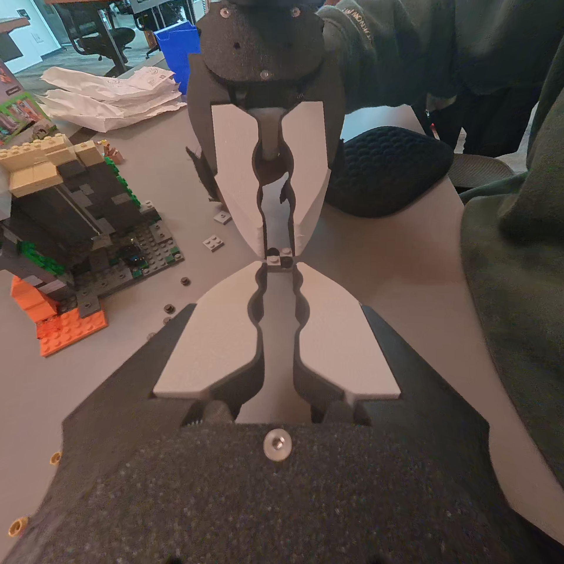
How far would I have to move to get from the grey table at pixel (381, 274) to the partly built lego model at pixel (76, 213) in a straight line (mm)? 299 mm or so.
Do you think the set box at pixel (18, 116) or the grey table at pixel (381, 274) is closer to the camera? The grey table, by the look of it.
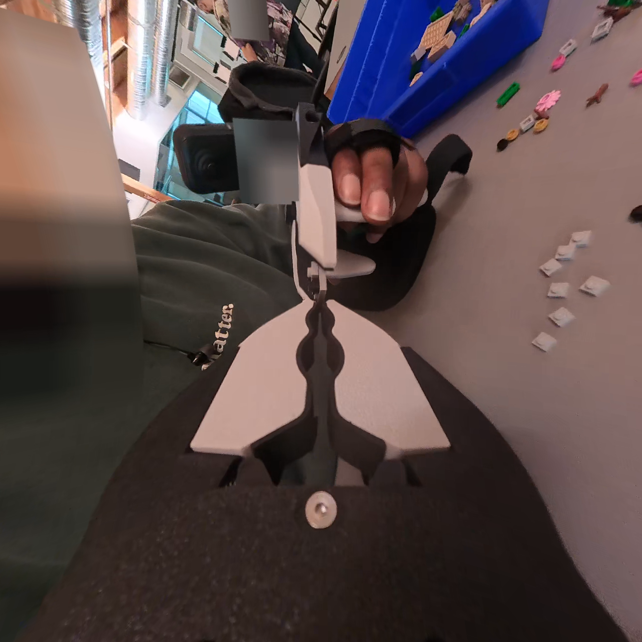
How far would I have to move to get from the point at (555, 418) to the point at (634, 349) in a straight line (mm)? 46 mm or so.
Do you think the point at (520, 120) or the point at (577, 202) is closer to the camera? The point at (577, 202), by the look of it.
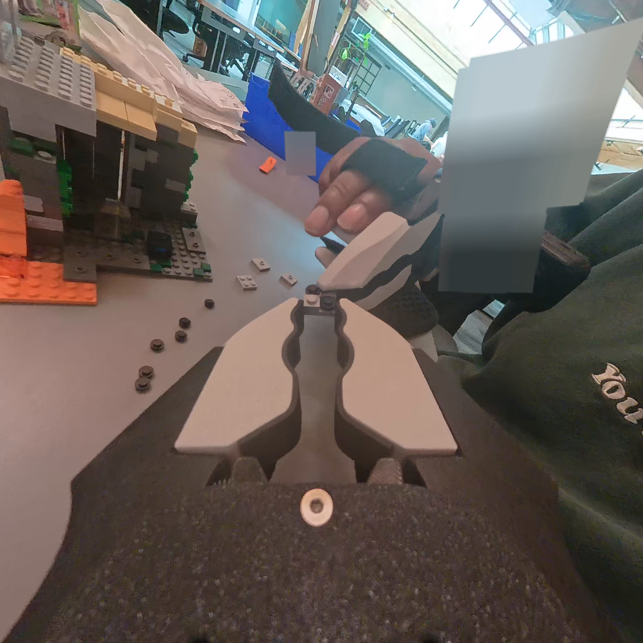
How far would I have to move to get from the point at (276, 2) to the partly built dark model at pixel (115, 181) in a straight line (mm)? 7058 mm or so.
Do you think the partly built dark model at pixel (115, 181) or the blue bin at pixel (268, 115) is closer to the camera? The partly built dark model, by the look of it.
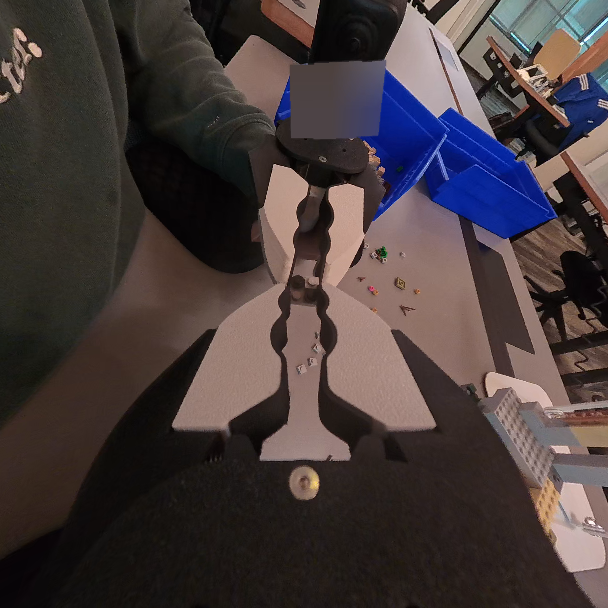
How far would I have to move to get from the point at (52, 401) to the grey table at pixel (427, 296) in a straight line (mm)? 453 mm or so.
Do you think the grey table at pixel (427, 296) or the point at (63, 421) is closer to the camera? The point at (63, 421), by the look of it.
